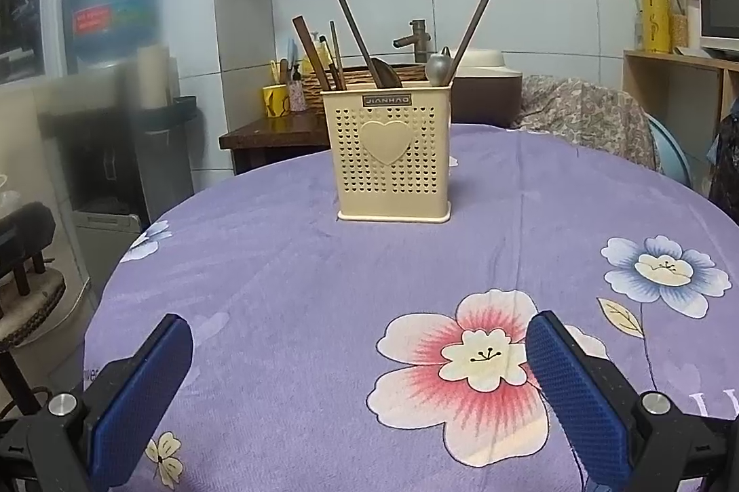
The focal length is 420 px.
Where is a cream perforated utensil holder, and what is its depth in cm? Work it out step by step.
Pixel: (389, 137)
Opposite edges: (331, 152), (448, 152)
Size in the image = 448 - 331 = 117 px
True size ~ 13.1 cm
Distance = focal length * true size / size in the image = 420 * 13.1 / 117 = 47.0 cm
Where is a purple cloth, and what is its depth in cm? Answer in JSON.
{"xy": [359, 422], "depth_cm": 22.1}
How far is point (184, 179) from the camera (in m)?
1.24
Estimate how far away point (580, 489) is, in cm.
15.1
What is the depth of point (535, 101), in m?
1.00
